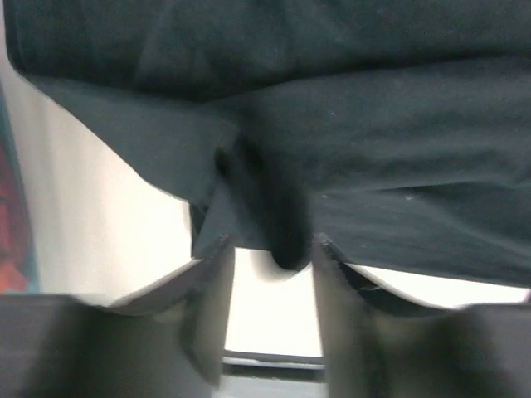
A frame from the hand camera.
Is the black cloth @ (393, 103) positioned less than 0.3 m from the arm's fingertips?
Yes

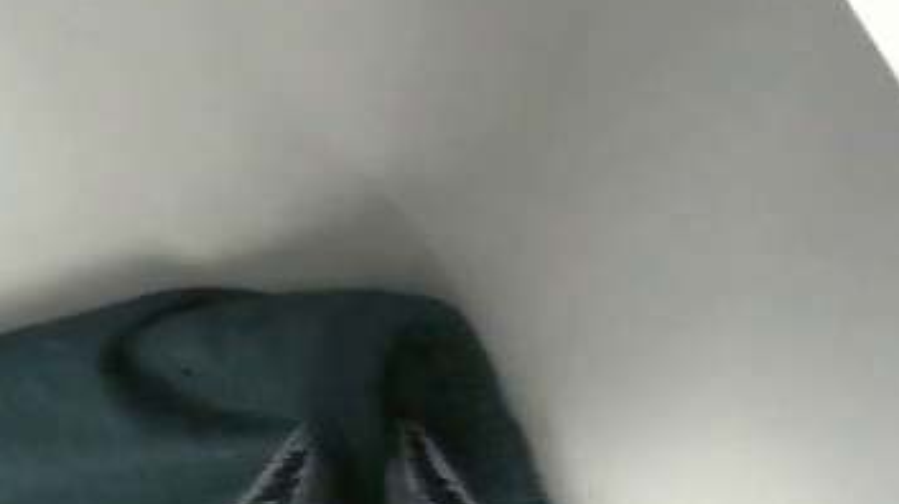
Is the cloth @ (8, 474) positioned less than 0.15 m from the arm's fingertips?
Yes

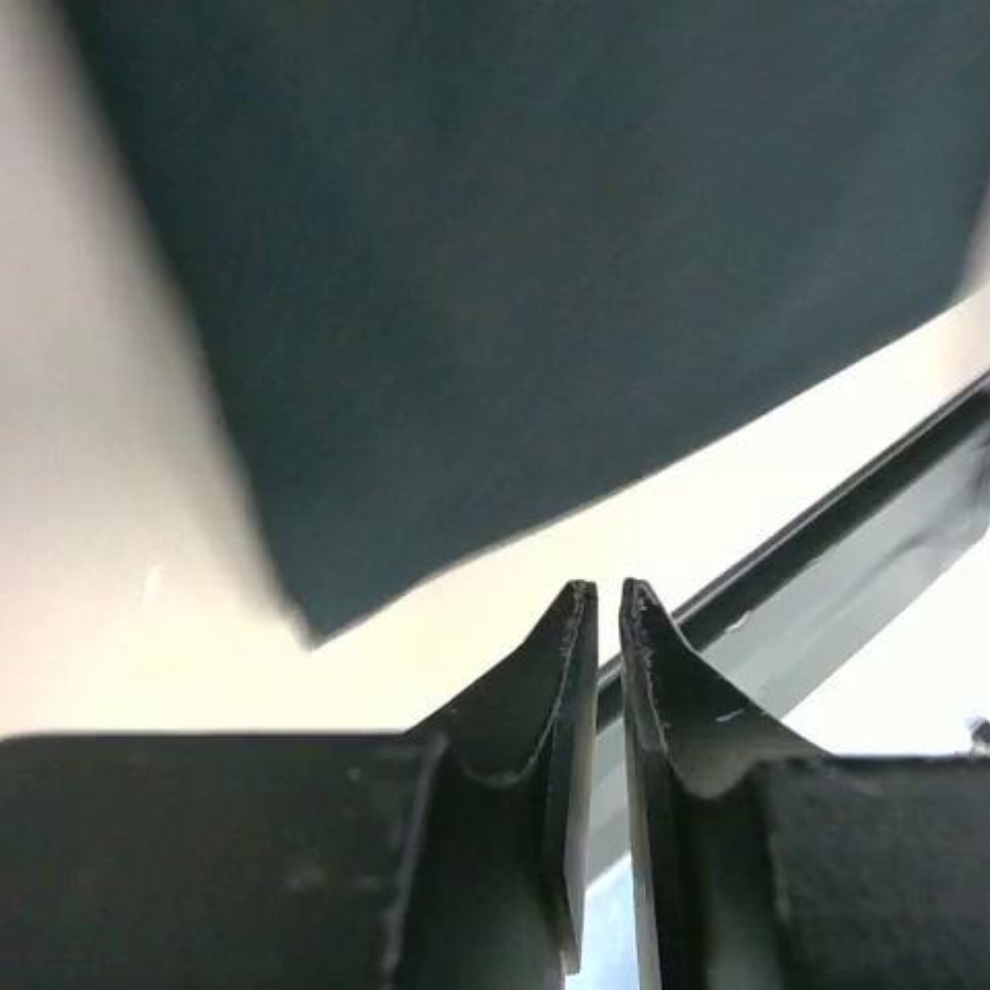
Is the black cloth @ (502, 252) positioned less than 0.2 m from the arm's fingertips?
Yes

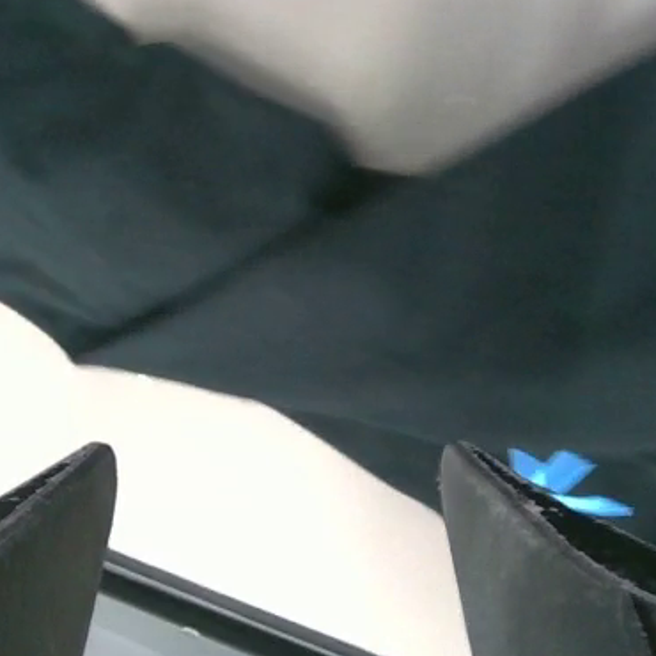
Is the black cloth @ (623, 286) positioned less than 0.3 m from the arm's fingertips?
Yes

